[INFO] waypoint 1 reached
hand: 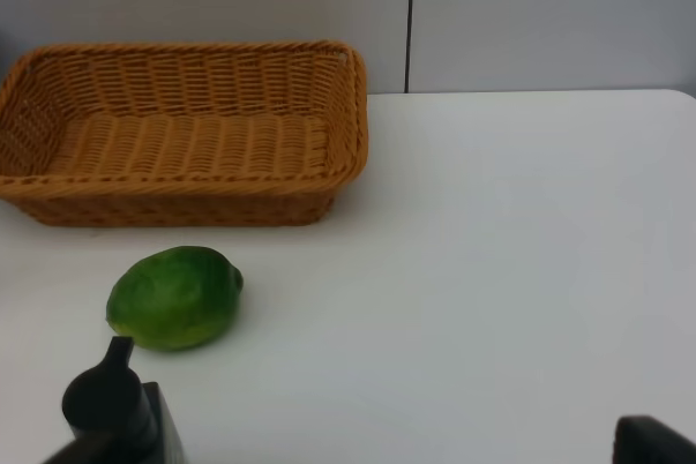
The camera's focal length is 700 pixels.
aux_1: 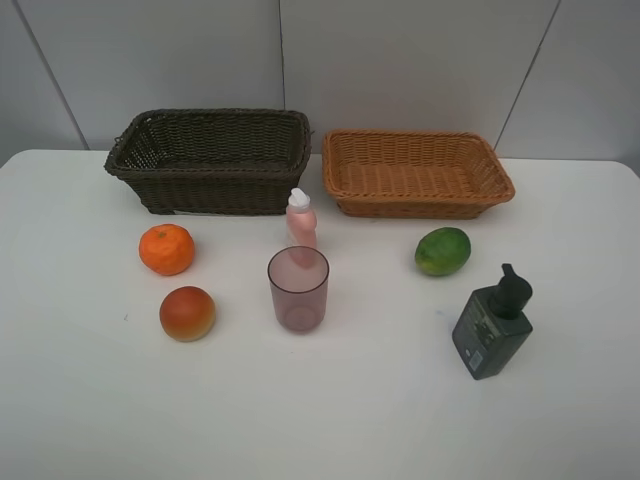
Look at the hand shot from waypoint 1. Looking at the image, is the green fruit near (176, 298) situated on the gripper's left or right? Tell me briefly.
Hmm, left.
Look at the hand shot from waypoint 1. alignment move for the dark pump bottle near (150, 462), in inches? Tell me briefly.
3.2 inches left and 4.4 inches down, roughly.
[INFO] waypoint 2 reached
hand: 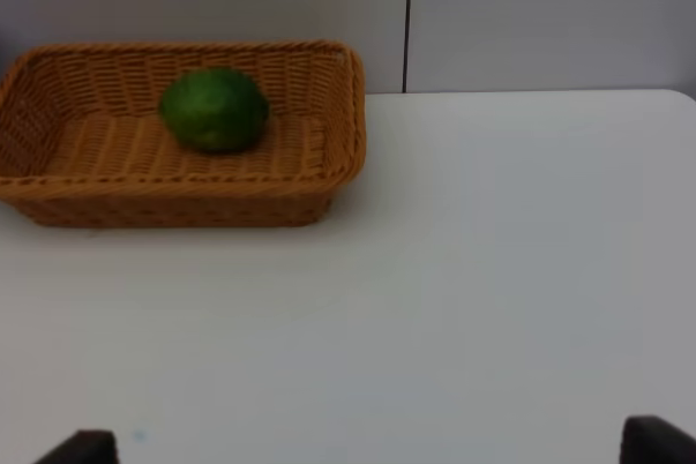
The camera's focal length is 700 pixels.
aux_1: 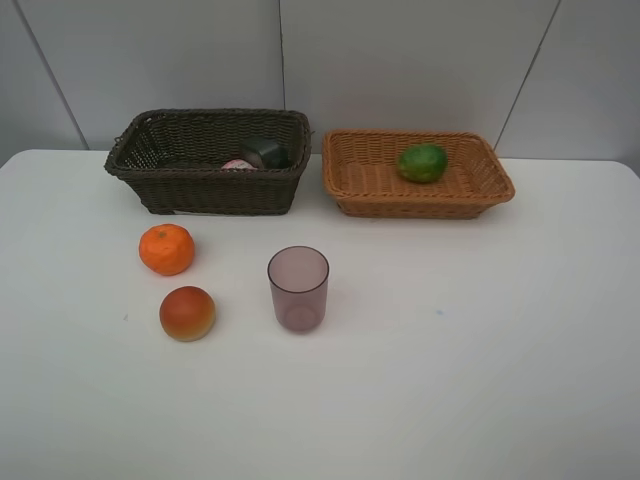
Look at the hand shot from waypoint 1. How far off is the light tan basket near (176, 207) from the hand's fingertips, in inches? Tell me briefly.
The fingertips are 17.2 inches from the light tan basket near (176, 207).
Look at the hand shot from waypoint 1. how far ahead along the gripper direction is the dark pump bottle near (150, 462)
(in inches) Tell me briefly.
About 5.8 inches.
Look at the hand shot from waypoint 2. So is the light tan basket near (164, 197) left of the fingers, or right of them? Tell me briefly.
Hmm, left.
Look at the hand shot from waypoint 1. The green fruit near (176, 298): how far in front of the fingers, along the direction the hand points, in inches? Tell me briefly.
Approx. 12.1 inches.
